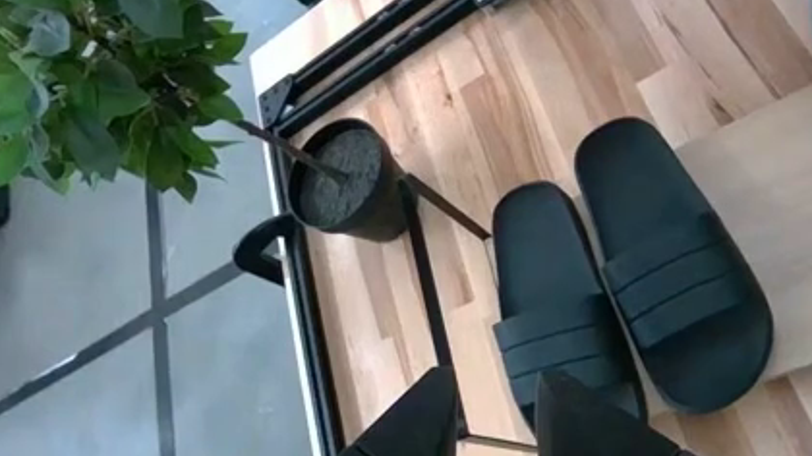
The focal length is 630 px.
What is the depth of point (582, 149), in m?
0.530
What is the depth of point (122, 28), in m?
0.368
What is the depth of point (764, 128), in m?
0.489
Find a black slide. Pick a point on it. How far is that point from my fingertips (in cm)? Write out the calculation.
Where the fingertips would meet: pixel (507, 400), depth ≈ 11.0 cm
Black slide: pixel (691, 302), depth ≈ 43.2 cm
Forward = object depth - fingertip depth = 43.2 - 11.0 = 32.2 cm
Right of the fingertips ≈ 15.7 cm
Down from the fingertips ≈ -1.2 cm
Total distance = sqrt(forward^2 + right^2 + down^2) = sqrt(32.2^2 + 15.7^2 + (-1.2)^2) = 35.8 cm
